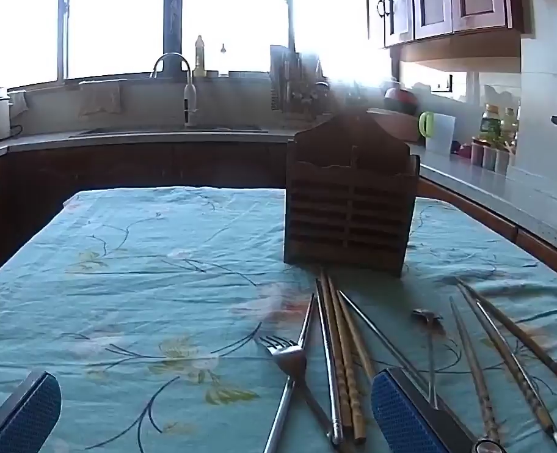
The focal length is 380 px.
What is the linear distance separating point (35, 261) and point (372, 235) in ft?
1.257

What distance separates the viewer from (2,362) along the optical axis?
0.678 feet

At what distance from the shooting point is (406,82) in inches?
79.63

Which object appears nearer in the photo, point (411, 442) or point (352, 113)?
point (411, 442)

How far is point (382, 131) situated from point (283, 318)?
0.254m

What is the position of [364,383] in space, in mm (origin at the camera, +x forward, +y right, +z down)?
(242, 63, 106)

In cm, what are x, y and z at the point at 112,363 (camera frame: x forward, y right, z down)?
(23.2, -11.4, 9.5)

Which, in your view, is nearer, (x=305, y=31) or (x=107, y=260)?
(x=107, y=260)

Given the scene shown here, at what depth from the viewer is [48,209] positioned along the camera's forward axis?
4.315ft

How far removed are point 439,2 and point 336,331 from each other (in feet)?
4.585

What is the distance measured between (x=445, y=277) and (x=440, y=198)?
0.534 metres

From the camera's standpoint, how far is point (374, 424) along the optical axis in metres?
0.204

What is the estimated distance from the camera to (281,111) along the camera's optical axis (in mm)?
1794

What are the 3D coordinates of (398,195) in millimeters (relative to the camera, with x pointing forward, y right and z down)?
(390, 129, -34)

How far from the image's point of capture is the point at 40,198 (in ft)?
4.245

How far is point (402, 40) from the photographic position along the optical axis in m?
1.484

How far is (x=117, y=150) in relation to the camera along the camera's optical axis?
51.41 inches

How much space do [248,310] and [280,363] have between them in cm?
8.4

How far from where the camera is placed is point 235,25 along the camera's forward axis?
6.182 ft

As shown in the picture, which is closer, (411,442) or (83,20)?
(411,442)

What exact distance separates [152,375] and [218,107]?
68.11 inches

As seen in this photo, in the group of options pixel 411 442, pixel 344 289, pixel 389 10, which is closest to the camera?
pixel 411 442

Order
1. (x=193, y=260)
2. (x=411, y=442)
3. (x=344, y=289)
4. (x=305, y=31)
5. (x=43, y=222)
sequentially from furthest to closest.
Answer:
(x=305, y=31)
(x=43, y=222)
(x=193, y=260)
(x=344, y=289)
(x=411, y=442)
